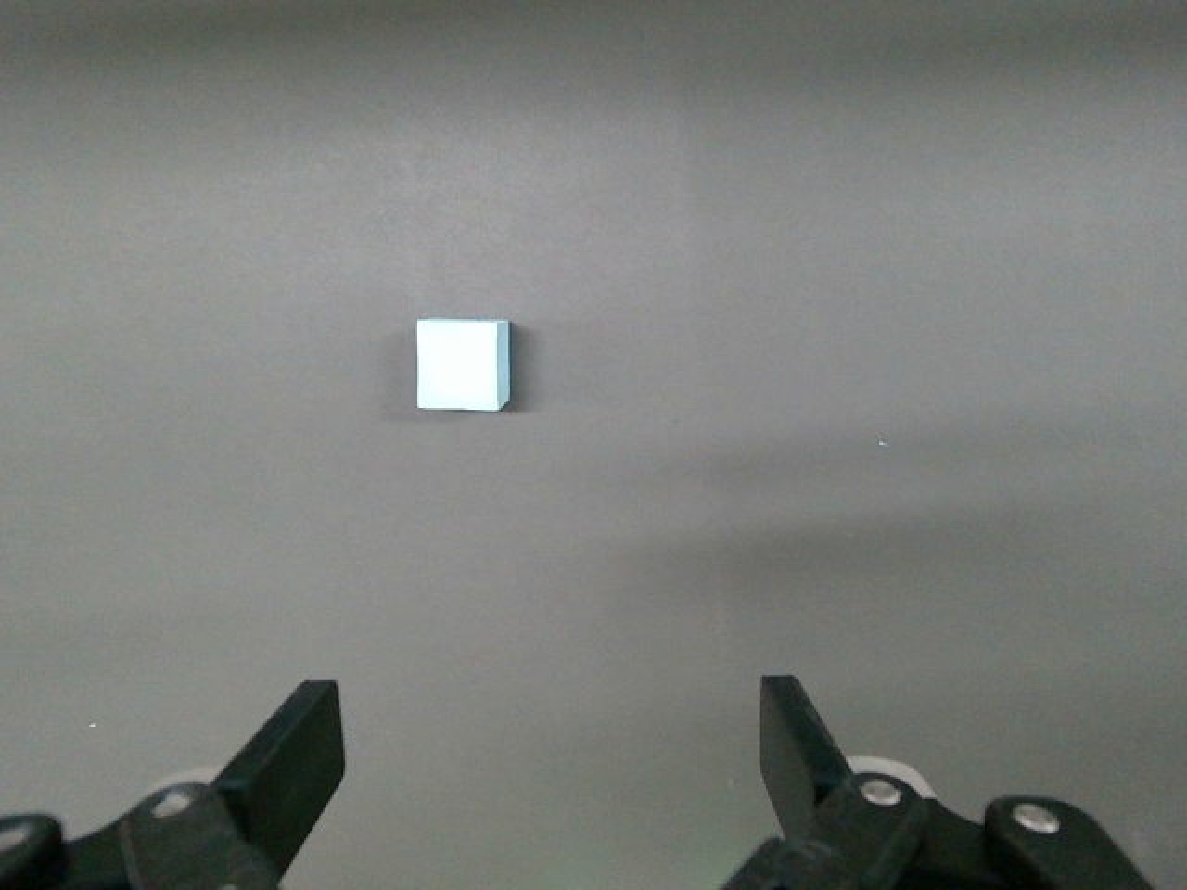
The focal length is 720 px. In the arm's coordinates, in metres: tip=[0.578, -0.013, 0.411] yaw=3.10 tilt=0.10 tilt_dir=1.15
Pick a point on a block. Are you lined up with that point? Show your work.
Block: at (464, 353)
Going straight down, the gripper lands at: (605, 437)
Error right in the image ~ -0.096 m
Error up in the image ~ 0.071 m
Image right, in the arm's axes = (cos(yaw), sin(yaw)) = (cos(3.10), sin(3.10)) = (-0.999, 0.042)
Image up, in the arm's axes = (-sin(yaw), cos(yaw)) = (-0.042, -0.999)
Move = error right * image right + error up * image up = -0.096 * (-0.999, 0.042) + 0.071 * (-0.042, -0.999) = (0.093, -0.075) m
New position = tip + move = (0.578, -0.013) + (0.093, -0.075) = (0.671, -0.088) m
Distance to move = sqrt(0.093**2 + (-0.075)**2) = 0.119 m
Lined up (within 0.02 m)? 0.119 >= 0.02, so no
